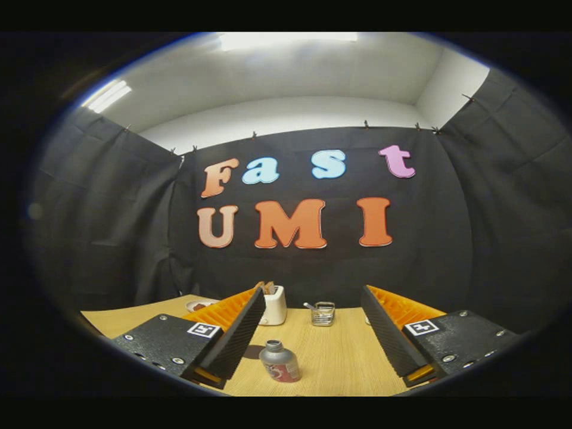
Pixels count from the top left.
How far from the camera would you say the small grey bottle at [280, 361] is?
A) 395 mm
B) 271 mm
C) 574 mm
B) 271 mm
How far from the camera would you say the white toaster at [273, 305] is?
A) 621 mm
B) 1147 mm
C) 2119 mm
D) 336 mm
A) 621 mm
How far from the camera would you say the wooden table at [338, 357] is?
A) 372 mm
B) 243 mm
A) 372 mm
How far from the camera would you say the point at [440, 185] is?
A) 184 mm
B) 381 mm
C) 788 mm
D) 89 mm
C) 788 mm
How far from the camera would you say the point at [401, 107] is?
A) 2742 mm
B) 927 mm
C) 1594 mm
C) 1594 mm
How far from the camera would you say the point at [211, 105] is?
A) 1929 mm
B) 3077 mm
A) 1929 mm
